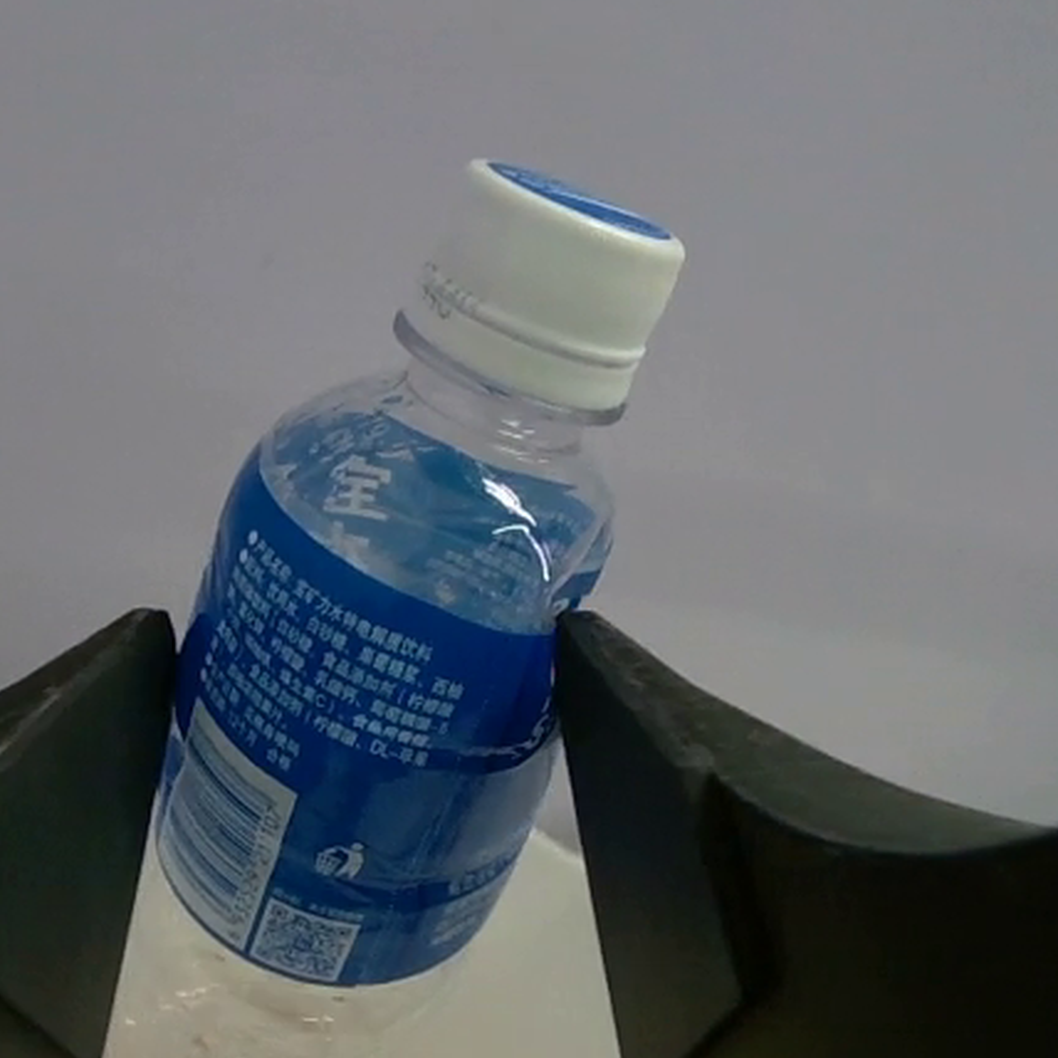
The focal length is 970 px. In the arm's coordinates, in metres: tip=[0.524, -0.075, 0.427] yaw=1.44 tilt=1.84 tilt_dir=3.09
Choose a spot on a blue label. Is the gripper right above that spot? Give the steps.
Blue label: at (357, 774)
Where the gripper would land: (362, 628)
Gap right in the image ≈ 0.001 m
Gap up in the image ≈ -0.024 m
Image right, in the arm's axes = (cos(yaw), sin(yaw)) = (cos(1.44), sin(1.44)) = (0.130, 0.991)
Image up, in the arm's axes = (-sin(yaw), cos(yaw)) = (-0.991, 0.130)
Move = gap right * image right + gap up * image up = 0.001 * (0.130, 0.991) + (-0.024) * (-0.991, 0.130) = (0.024, -0.002) m
Target = tip + move = (0.524, -0.075) + (0.024, -0.002) = (0.548, -0.077) m
Distance to move = sqrt(0.024^2 + (-0.002)^2) = 0.024 m
Lined up (within 0.02 m)? 0.024 >= 0.02, so no
